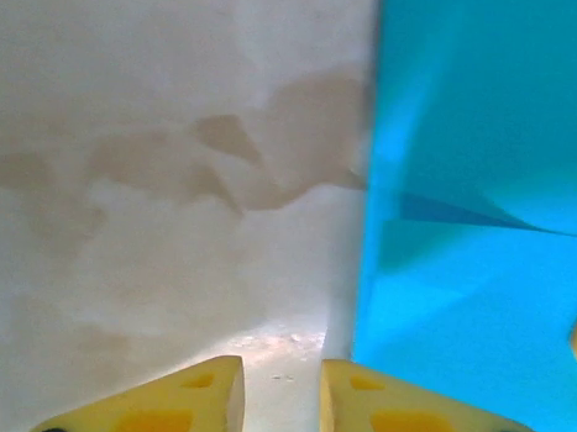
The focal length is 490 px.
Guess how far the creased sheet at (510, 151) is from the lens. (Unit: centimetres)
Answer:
approx. 12 cm
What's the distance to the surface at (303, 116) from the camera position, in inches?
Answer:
approx. 4 in
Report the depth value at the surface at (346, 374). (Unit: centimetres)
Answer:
approx. 8 cm
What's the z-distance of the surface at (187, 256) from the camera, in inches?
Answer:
approx. 4 in
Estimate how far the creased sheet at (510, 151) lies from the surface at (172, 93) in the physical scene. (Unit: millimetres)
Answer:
approx. 80 mm
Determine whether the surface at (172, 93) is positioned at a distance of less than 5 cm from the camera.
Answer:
no
